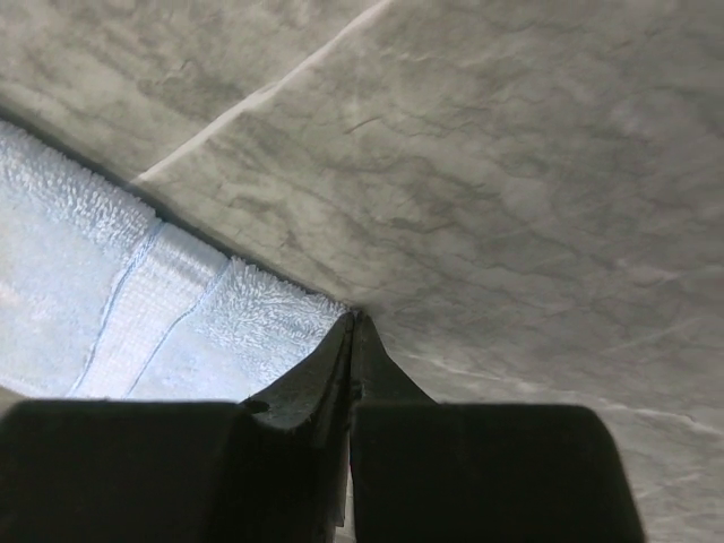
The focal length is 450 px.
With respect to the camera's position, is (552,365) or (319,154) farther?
(552,365)

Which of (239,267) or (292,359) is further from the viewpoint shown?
(292,359)

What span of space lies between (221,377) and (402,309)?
8.6cm

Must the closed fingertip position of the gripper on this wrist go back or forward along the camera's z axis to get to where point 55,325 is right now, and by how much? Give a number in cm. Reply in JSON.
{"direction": "forward", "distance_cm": 2.2}

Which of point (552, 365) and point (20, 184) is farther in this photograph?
point (552, 365)

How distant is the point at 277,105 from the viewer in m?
0.10

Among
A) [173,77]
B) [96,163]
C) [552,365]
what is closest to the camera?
[173,77]

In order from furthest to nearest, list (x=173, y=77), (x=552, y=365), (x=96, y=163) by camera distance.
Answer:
(x=552, y=365), (x=96, y=163), (x=173, y=77)

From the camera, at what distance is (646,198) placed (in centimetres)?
10.3

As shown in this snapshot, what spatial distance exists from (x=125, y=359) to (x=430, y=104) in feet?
0.53

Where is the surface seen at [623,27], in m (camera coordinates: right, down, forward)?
(0.046, -0.044, 0.079)

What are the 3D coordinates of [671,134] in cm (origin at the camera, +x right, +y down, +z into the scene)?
(6.3, -2.8, 9.2)

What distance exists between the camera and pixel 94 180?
123 mm

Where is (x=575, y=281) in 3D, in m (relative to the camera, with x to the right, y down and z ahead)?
(0.058, 0.003, 0.125)

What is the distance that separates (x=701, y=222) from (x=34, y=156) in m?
0.17

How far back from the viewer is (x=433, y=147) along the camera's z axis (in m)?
0.10

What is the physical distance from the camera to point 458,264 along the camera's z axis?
0.13 metres

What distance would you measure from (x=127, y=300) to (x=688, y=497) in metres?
0.27

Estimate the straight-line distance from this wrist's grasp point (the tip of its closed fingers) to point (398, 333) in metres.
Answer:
0.02

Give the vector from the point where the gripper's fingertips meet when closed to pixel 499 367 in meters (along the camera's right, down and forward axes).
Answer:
(0.052, 0.017, 0.011)

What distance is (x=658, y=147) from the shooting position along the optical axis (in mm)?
94

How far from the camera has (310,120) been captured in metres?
0.10

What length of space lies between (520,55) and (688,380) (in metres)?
0.13

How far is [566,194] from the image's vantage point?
4.16 inches

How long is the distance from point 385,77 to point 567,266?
7.1 cm

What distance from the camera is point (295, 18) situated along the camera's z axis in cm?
8.7

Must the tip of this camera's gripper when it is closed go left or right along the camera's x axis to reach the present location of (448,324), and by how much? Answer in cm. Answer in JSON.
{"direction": "right", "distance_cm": 3.1}
